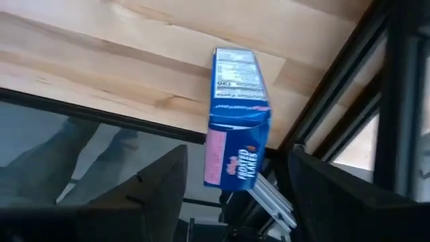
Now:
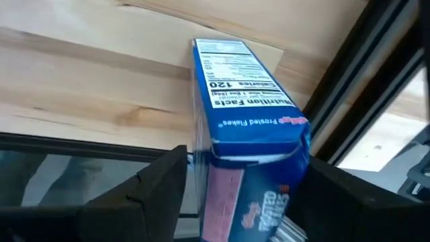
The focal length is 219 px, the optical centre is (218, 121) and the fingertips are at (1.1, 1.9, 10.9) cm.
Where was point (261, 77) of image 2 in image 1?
[253, 80]
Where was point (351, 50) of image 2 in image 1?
[343, 61]
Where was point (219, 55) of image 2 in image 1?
[229, 63]
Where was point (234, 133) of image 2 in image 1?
[223, 111]
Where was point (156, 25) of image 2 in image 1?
[190, 38]
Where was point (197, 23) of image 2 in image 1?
[219, 38]
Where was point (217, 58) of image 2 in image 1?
[227, 65]
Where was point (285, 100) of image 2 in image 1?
[262, 96]
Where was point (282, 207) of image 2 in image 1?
[253, 163]
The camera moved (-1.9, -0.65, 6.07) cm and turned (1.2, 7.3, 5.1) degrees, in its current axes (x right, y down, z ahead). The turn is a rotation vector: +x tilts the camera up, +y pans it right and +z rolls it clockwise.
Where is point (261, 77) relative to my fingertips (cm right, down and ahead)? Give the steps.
In image 1: (253, 80)
Lens distortion: small
With the camera's turn undone = (253, 80) rotated by (-1.2, -7.3, -5.1) degrees = (221, 83)
Parallax in x = 221 − 261 = -40 px
Pixels from centre = 221 − 218 = 3 px
Depth = (focal length × move right − pixels from centre × move ahead) / parallax = (219 × (-1.9) − 3 × 6.07) / (-40) = (-416.1 − 18.21) / (-40) = -434.31 / (-40) = 10.9 cm
Right of the camera = (x − centre x) × depth / focal length = (261 − 218) × 10.9 / 219 = 2.1 cm
Down from the camera = (y − centre y) × depth / focal length = (77 − 121) × 10.9 / 219 = -2.2 cm
From the fingertips = (right, down, depth) − fingertips = (2.1, -2.2, 10.9) − (1.1, 1.9, 10.9) = (1.0, -4.1, 0.0) cm
If I closed now, would that point be between the fingertips? no
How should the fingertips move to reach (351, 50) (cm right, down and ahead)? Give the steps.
In image 1: (343, 61)
Lens distortion: small
With the camera's turn undone = (343, 61) rotated by (-1.2, -7.3, -5.1) degrees = (303, 60)
Parallax in x = 303 − 351 = -48 px
Pixels from centre = 303 − 218 = 85 px
Depth = (focal length × move right − pixels from centre × move ahead) / parallax = (219 × (-1.9) − 85 × 6.07) / (-48) = (-416.1 − 515.95) / (-48) = -932.05 / (-48) = 19.4 cm
Right of the camera = (x − centre x) × depth / focal length = (351 − 218) × 19.4 / 219 = 11.8 cm
Down from the camera = (y − centre y) × depth / focal length = (50 − 121) × 19.4 / 219 = -6.3 cm
From the fingertips = (right, down, depth) − fingertips = (11.8, -6.3, 19.4) − (1.1, 1.9, 10.9) = (10.7, -8.2, 8.5) cm
If I closed now, would that point be between the fingertips? no
